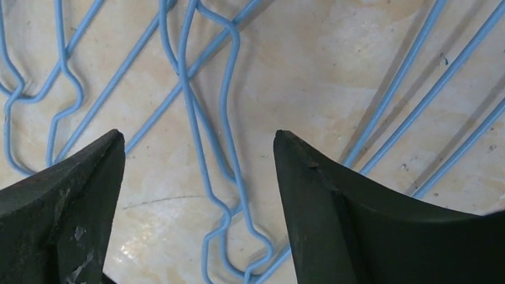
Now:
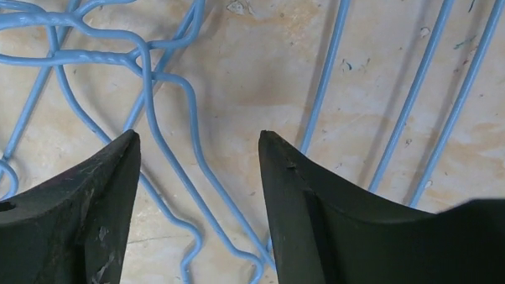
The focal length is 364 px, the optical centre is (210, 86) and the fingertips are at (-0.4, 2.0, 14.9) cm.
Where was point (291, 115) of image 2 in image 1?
[374, 101]
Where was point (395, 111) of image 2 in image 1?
[484, 113]
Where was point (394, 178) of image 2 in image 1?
[468, 182]
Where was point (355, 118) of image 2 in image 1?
[440, 114]
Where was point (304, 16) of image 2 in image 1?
[410, 5]
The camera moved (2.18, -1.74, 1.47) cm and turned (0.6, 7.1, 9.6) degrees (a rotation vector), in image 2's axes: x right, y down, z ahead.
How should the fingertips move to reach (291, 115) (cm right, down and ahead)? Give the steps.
Match in image 1: (374, 101)
Lens distortion: small
Without the rotation = (374, 101) rotated by (-0.6, -7.1, -9.6) degrees = (323, 81)
Disparity in y = 81 - 115 = -34 px
Pixels from centre = 81 - 86 = -5 px
Depth = (focal length * move down - pixels from centre * move ahead) / disparity = (364 * (-1.74) - (-5) * 1.47) / (-34) = (-633.36 - (-7.35)) / (-34) = -626.01 / (-34) = 18.4 cm
Right of the camera = (x - centre x) * depth / focal length = (291 - 210) * 18.4 / 364 = 4.1 cm
Down from the camera = (y - centre y) * depth / focal length = (115 - 86) * 18.4 / 364 = 1.5 cm
Offset = (right, down, depth) - fingertips = (4.1, 1.5, 18.4) - (-0.4, 2.0, 14.9) = (4.5, -0.5, 3.5) cm
Would closing now pinch that exact spot? no
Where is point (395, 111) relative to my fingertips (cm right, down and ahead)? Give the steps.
Match in image 1: (484, 113)
Lens distortion: small
Without the rotation = (484, 113) rotated by (-0.6, -7.1, -9.6) degrees = (420, 76)
Disparity in y = 76 - 111 = -35 px
Pixels from centre = 76 - 86 = -10 px
Depth = (focal length * move down - pixels from centre * move ahead) / disparity = (364 * (-1.74) - (-10) * 1.47) / (-35) = (-633.36 - (-14.7)) / (-35) = -618.66 / (-35) = 17.7 cm
Right of the camera = (x - centre x) * depth / focal length = (395 - 210) * 17.7 / 364 = 9.0 cm
Down from the camera = (y - centre y) * depth / focal length = (111 - 86) * 17.7 / 364 = 1.2 cm
Offset = (right, down, depth) - fingertips = (9.0, 1.2, 17.7) - (-0.4, 2.0, 14.9) = (9.4, -0.8, 2.8) cm
Would closing now pinch that exact spot? no
